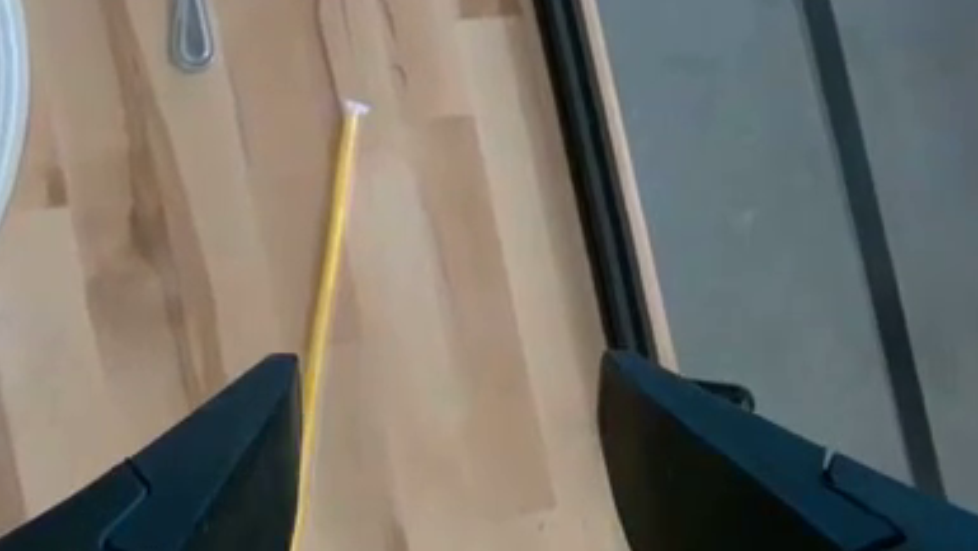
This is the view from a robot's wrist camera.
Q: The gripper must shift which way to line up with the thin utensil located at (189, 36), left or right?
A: left
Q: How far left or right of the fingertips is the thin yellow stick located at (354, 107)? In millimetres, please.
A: 31 to the left
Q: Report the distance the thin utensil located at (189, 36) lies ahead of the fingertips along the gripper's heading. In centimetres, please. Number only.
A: 34.0
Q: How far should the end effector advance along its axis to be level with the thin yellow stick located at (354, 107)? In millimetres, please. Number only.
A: 349
